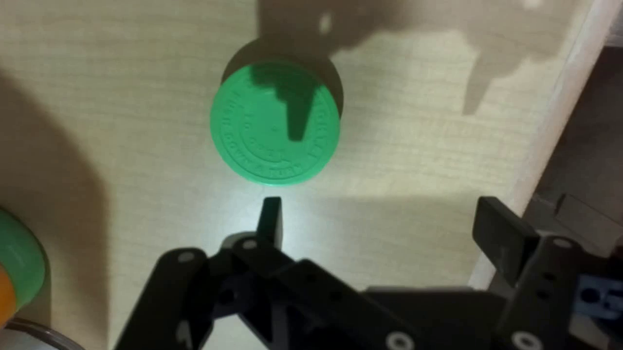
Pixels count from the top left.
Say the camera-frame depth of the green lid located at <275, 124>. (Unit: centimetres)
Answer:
19.4 centimetres
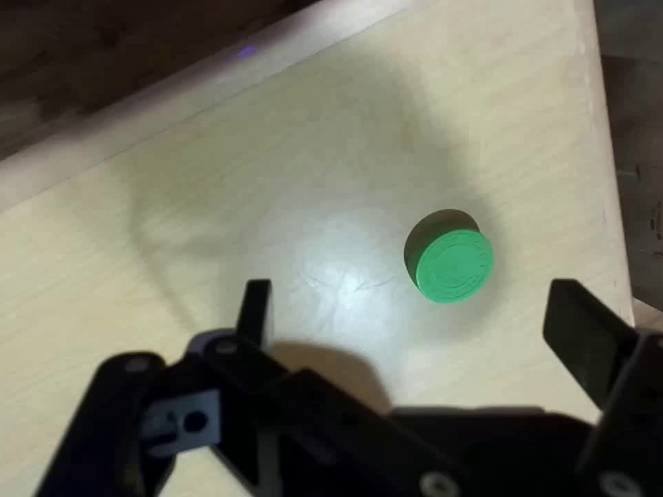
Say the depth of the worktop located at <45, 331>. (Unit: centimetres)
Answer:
37.5 centimetres
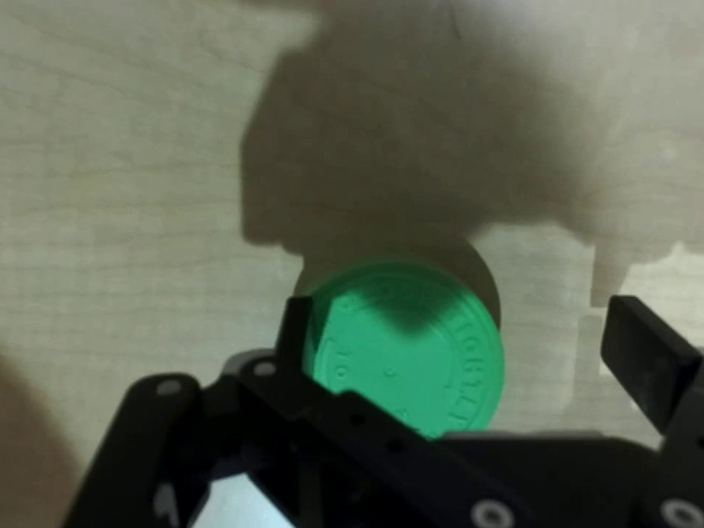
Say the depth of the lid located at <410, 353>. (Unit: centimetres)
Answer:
16.6 centimetres
